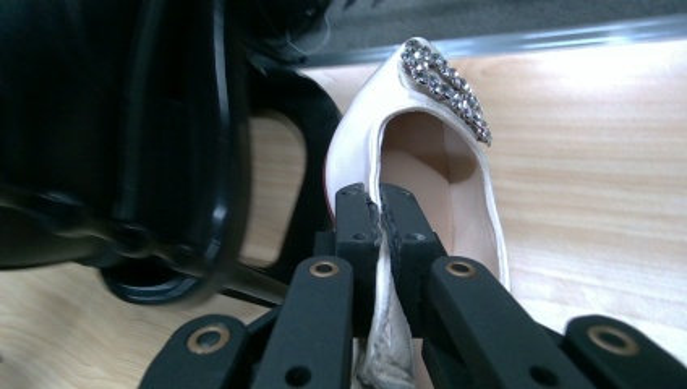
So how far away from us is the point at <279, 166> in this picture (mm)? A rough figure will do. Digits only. 341
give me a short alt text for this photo black gripper holding a white dress shoe
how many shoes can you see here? there's just one shoe.
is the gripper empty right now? no, it's pinching the side of a shoe.
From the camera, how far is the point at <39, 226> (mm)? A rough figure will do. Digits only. 129
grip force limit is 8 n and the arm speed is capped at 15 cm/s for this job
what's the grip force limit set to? the grip force limit is 8 n.
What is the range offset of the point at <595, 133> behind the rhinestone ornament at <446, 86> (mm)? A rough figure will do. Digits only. 76
